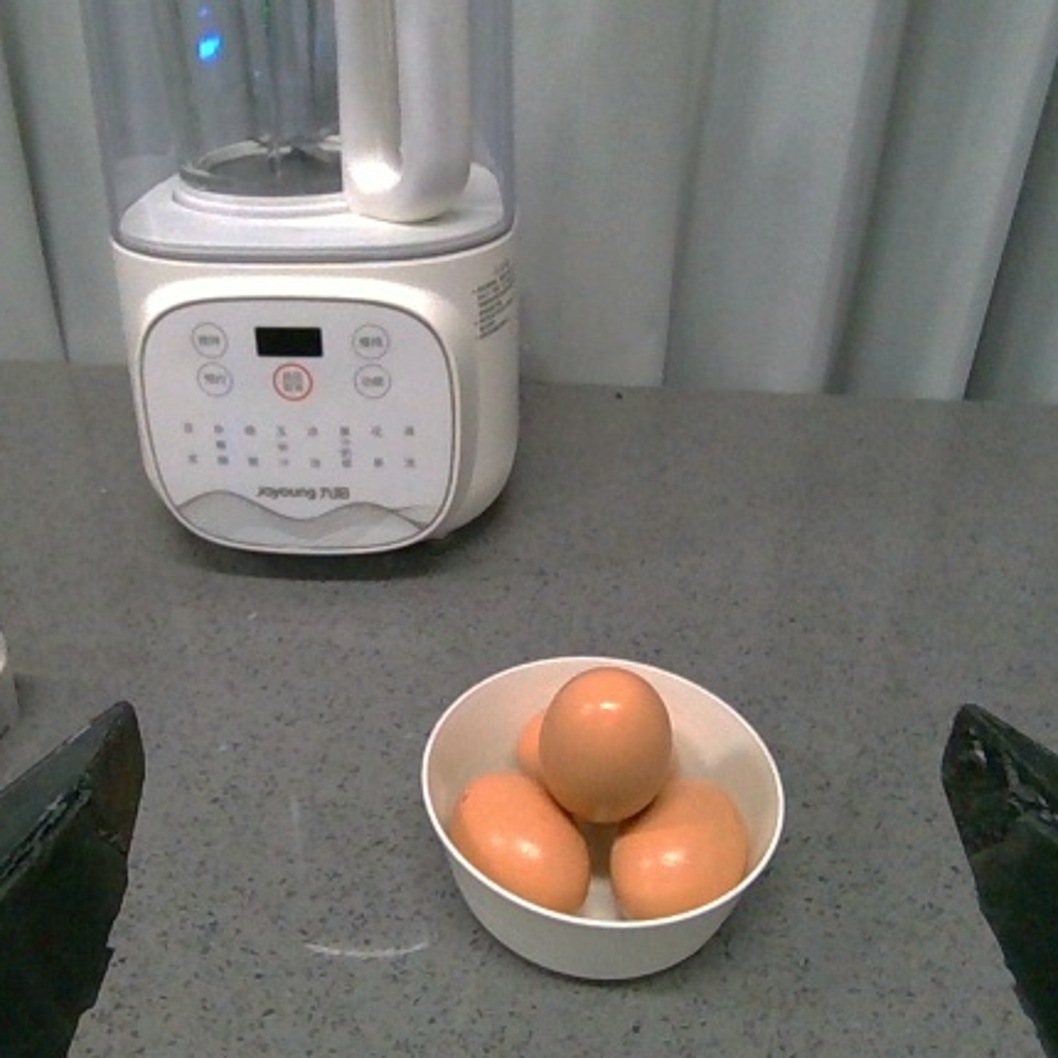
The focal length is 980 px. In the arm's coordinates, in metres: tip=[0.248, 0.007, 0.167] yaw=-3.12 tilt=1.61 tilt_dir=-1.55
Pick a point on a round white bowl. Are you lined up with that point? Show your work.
Round white bowl: pixel (604, 953)
Going straight down, the gripper lands: below the picture
Gap right in the picture ≈ 0.035 m
Gap up in the picture ≈ 0.119 m
Picture right, in the arm's axes = (cos(yaw), sin(yaw)) = (cos(-3.12), sin(-3.12)) = (-1.000, -0.022)
Picture up, in the arm's axes = (-sin(yaw), cos(yaw)) = (0.022, -1.000)
Move = gap right × picture right + gap up × picture up = 0.035 × (-1.000, -0.022) + 0.119 × (0.022, -1.000) = (-0.032, -0.120) m
New position = tip + move = (0.248, 0.007) + (-0.032, -0.120) = (0.216, -0.113) m
Distance to move = √((-0.032)² + (-0.120)²) = 0.124 m
Lined up (within 0.02 m)? 0.124 ≥ 0.02, so no
